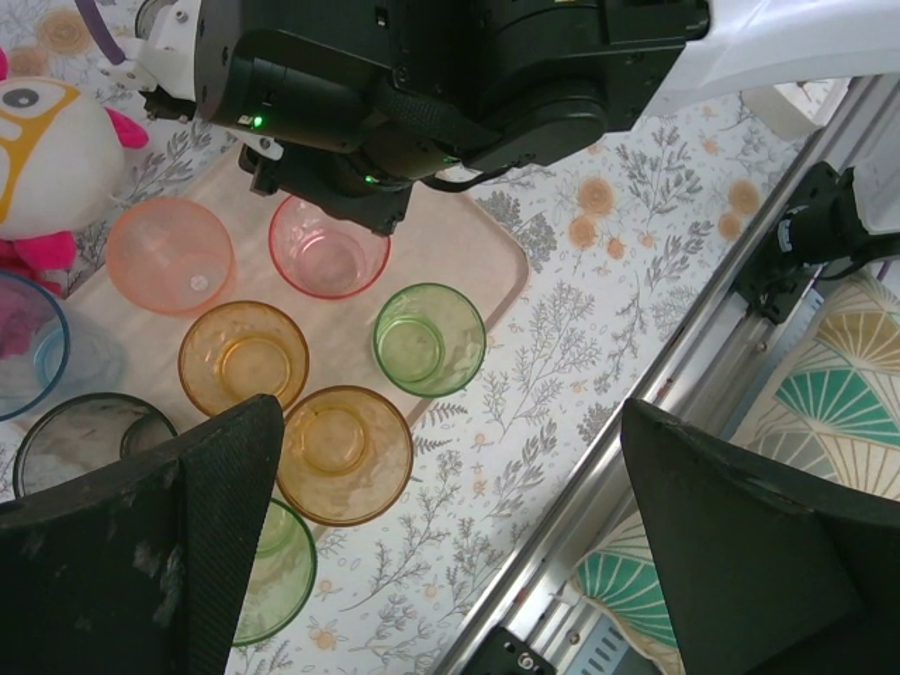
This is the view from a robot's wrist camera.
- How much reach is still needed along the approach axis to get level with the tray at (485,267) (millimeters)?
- 298 millimeters
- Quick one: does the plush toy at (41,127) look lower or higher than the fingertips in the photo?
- Higher
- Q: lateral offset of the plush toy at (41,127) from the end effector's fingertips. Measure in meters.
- Left: 0.273 meters
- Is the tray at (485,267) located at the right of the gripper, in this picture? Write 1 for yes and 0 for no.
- 1
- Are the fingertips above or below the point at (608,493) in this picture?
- Above
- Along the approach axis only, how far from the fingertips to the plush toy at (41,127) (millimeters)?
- 256 millimeters
